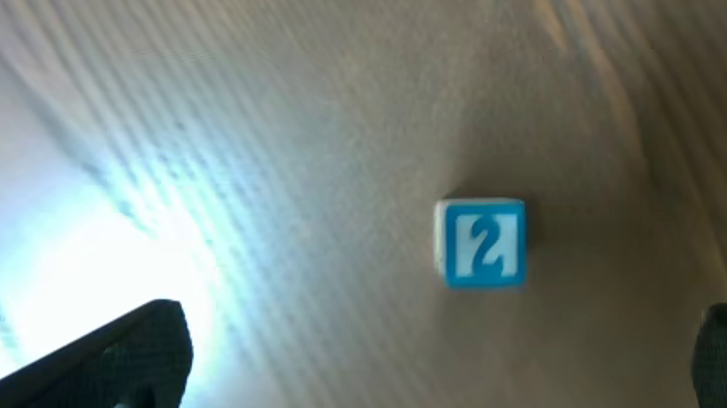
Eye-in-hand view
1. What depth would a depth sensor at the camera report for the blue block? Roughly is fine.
Approximately 200 mm
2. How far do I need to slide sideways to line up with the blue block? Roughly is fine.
Right 16 mm
